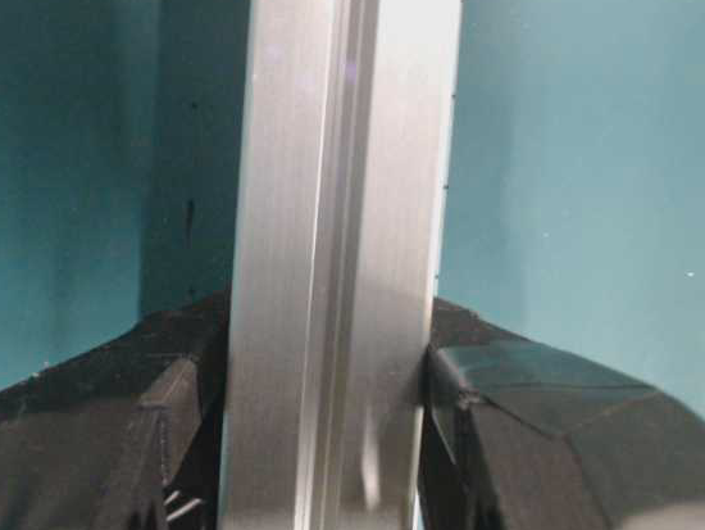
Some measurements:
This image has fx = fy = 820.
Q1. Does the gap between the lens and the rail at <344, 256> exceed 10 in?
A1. No.

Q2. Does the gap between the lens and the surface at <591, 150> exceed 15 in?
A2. No.

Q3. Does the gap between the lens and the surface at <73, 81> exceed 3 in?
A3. Yes.

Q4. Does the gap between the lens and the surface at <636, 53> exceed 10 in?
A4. No.

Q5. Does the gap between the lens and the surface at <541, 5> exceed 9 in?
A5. No.

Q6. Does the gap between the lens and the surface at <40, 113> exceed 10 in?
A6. No.

